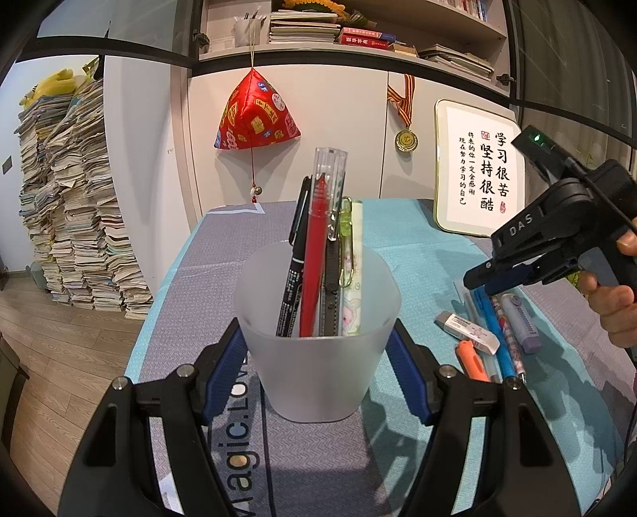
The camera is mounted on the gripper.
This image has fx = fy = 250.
pixel (360, 178) depth estimate = 64cm
measured depth of pixel (429, 178) = 66cm
more distant: pixel (309, 319) or the frosted cup near (317, 342) = Pixel (309, 319)
